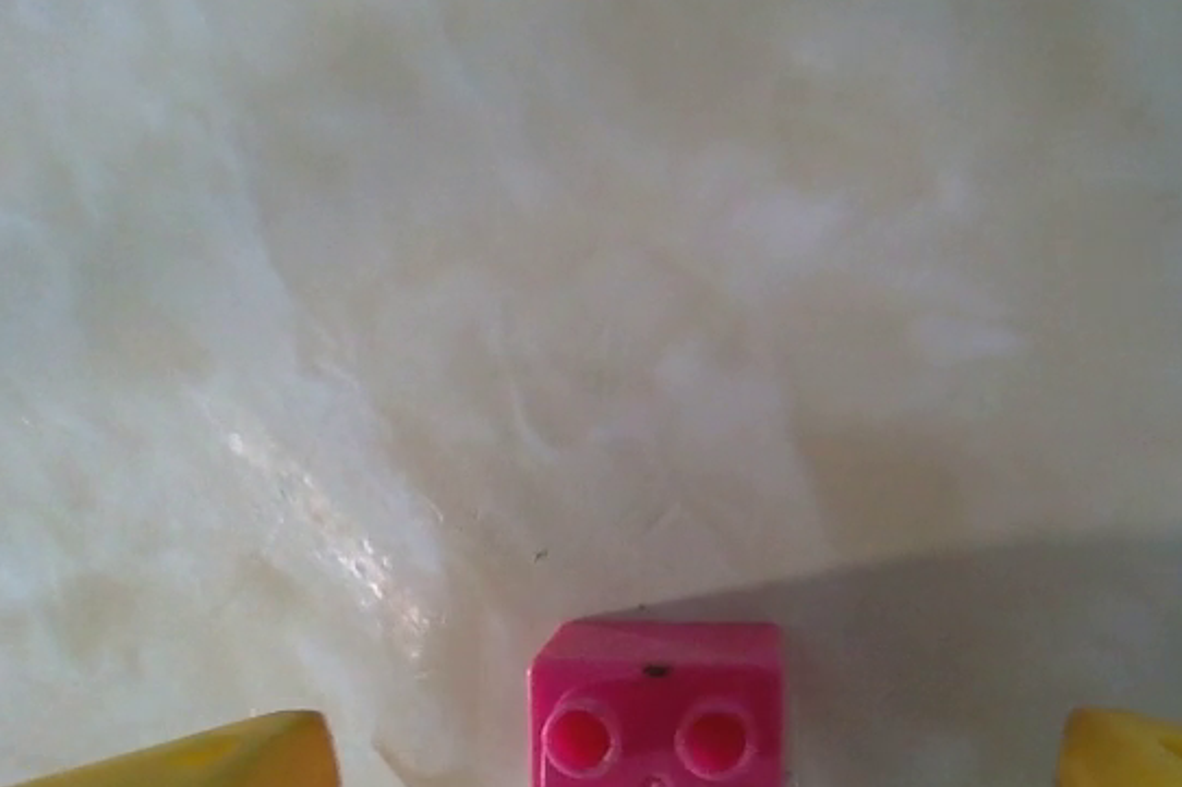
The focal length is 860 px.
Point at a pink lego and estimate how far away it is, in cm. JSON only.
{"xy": [657, 727], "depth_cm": 10.4}
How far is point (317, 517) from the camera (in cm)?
12.7
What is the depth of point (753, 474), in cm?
12.2
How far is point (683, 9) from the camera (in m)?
0.12
